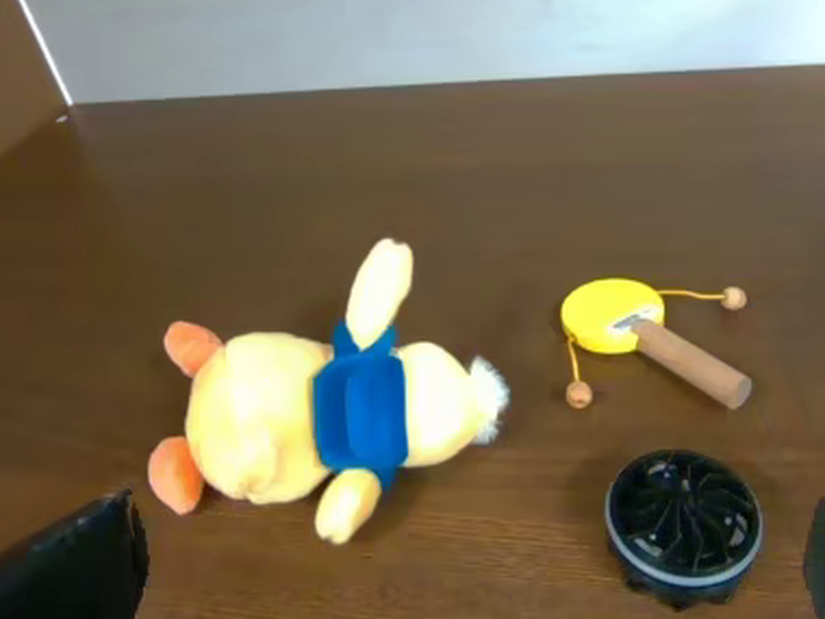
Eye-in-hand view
* **axial distance tip to the yellow plush duck (cm):** 14
* **forward reach from the jaw tips to the yellow disc (cm):** 24
* **the yellow plush duck lateral offset from the fingertips (cm; use signs: + is right):** -5
* **side offset from the fingertips to the yellow disc (cm; use signs: + is right):** +6
